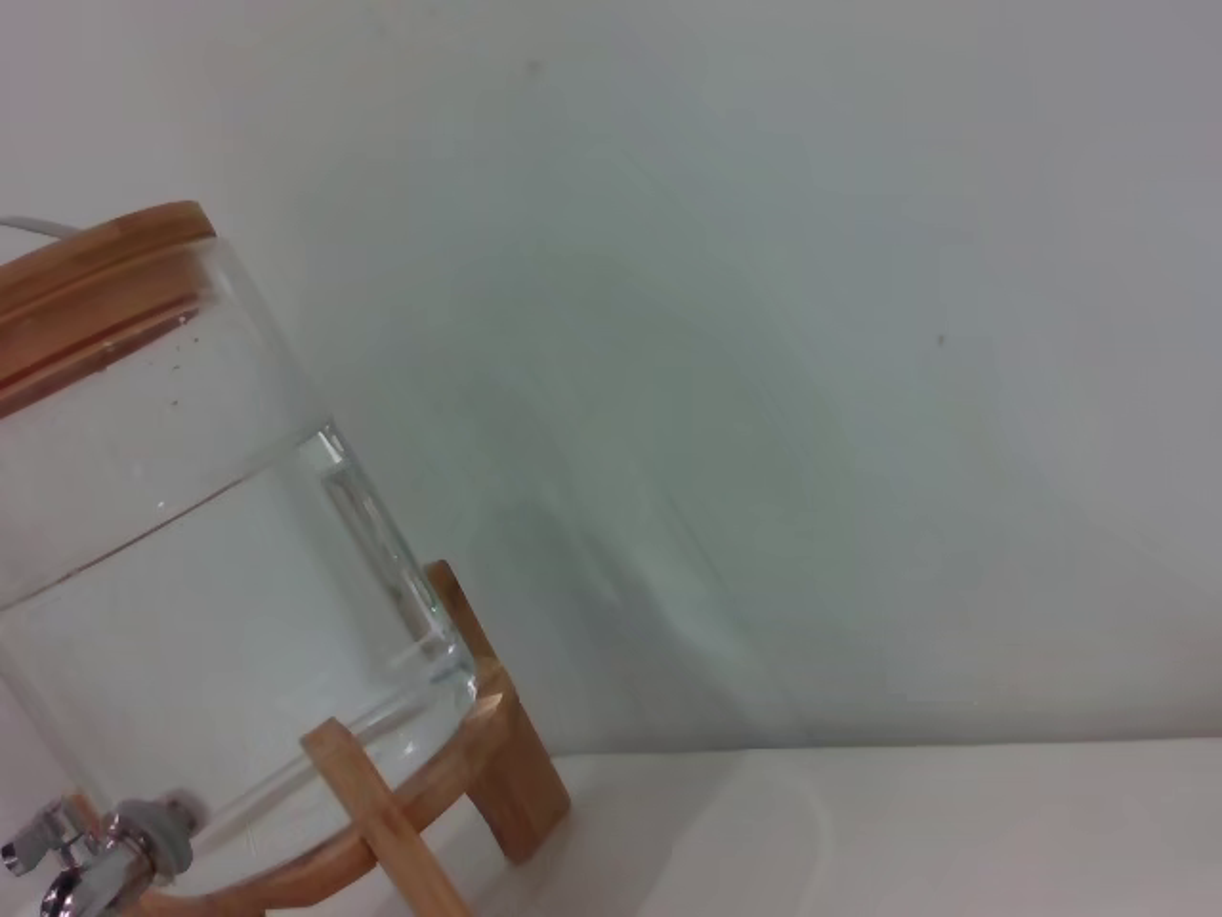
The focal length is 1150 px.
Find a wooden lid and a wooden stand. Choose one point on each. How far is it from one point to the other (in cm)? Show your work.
Wooden lid: at (104, 291), depth ~ 38.5 cm
Wooden stand: at (388, 835), depth ~ 39.1 cm
Gap across the image ~ 20.4 cm
Depth gap = 39.1 - 38.5 = 0.6 cm
Straight-line distance = sqrt(gap across the image**2 + depth gap**2) = sqrt(20.4**2 + 0.6**2) = 20.4 cm
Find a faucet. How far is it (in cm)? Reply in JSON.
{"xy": [142, 849], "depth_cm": 40.8}
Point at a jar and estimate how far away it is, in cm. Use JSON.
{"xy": [214, 591], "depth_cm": 40.1}
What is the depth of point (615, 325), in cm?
47.9
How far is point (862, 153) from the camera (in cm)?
38.7
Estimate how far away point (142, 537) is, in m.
0.394
